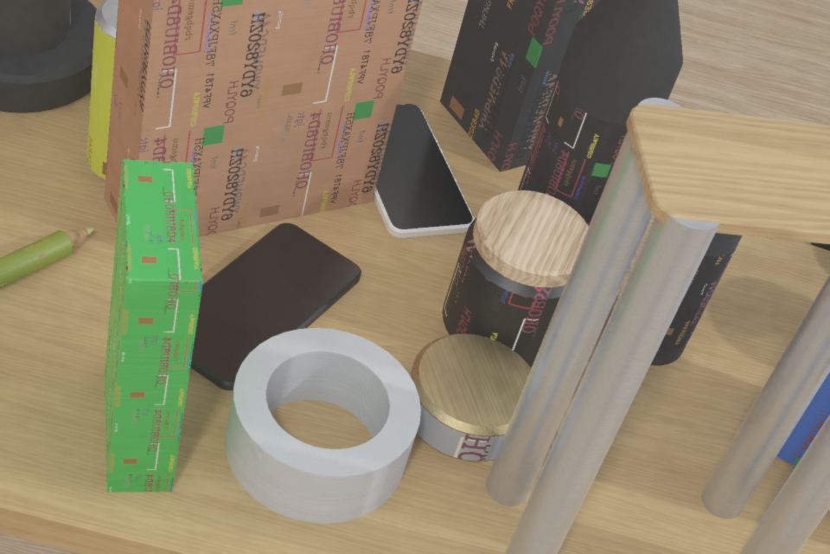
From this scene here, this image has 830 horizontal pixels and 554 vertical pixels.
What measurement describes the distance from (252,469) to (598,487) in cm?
22.9

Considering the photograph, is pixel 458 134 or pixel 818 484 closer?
pixel 818 484

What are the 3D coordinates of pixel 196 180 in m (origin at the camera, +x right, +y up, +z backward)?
(-0.147, 0.065, -0.964)

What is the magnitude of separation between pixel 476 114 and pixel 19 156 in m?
0.351

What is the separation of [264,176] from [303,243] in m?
0.056

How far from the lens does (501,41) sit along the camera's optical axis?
107.9cm

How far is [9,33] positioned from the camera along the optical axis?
1.034 meters

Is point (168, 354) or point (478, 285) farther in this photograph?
point (478, 285)

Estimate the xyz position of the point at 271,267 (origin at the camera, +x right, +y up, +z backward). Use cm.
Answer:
(-9.9, 0.6, -98.9)

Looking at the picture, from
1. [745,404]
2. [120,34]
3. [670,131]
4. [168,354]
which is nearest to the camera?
[670,131]

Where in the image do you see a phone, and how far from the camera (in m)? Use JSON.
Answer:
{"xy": [418, 181], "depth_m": 1.085}

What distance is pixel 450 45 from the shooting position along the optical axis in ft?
9.280

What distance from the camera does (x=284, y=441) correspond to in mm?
837

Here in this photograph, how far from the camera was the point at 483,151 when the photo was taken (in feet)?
3.727

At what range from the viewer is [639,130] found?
26.81 inches

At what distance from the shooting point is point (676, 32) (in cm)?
92.5

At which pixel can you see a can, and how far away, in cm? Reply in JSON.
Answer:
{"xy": [467, 394], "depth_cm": 91.0}

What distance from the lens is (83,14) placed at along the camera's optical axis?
1.098 metres

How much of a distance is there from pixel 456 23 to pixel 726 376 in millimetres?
1959
